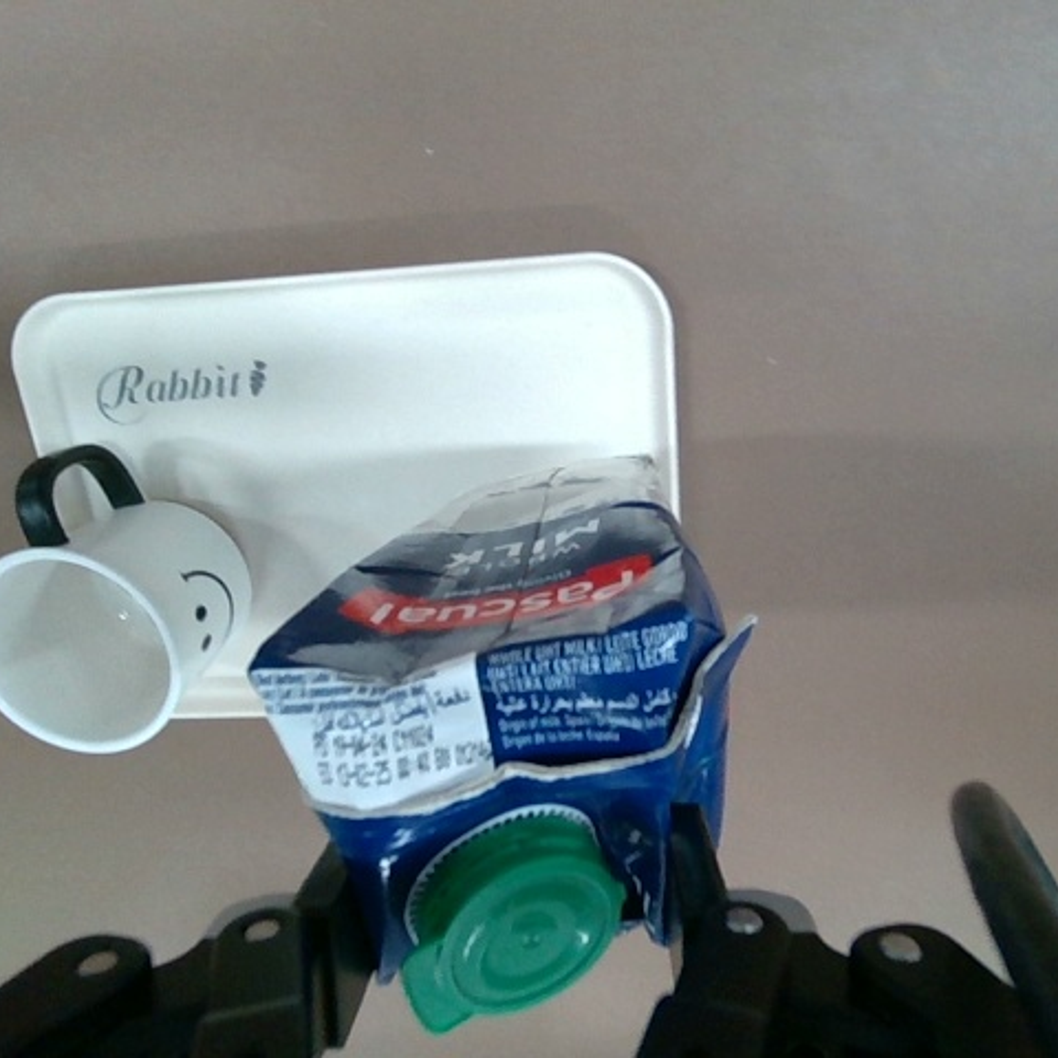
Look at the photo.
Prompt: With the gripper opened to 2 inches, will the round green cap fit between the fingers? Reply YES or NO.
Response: YES

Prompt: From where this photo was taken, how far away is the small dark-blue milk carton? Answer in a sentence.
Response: The z-distance from the camera to the small dark-blue milk carton is 4.9 inches.

